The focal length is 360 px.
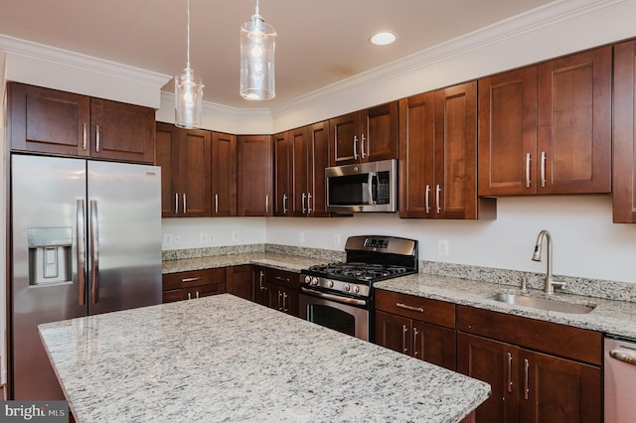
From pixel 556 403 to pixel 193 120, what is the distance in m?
2.20

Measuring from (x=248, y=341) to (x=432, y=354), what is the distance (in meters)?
1.38

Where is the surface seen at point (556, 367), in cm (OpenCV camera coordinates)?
(116, 76, 176)

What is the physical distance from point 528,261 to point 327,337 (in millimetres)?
1636

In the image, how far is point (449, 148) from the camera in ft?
8.24

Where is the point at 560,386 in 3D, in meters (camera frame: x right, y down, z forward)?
(1.17, 0.84, 1.75)

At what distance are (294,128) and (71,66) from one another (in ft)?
6.37

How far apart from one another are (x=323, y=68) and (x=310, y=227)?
1704mm

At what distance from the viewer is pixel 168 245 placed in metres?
3.78

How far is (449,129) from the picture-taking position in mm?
2508

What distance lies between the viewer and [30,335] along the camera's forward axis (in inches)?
96.0

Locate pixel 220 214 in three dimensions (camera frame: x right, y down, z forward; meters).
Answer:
(-1.04, 0.04, 3.87)

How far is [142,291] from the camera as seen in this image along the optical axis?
2.91 metres

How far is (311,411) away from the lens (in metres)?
0.90

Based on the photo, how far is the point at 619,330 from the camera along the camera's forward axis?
1.57m

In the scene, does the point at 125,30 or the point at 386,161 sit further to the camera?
the point at 386,161

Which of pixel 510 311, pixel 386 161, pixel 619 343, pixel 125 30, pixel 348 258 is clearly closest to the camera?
pixel 619 343

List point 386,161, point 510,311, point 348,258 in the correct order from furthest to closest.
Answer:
point 348,258 → point 386,161 → point 510,311

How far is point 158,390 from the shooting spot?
998 mm

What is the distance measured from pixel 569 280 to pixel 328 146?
6.97 ft

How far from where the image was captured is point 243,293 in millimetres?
3699

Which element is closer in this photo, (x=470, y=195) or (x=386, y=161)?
(x=470, y=195)
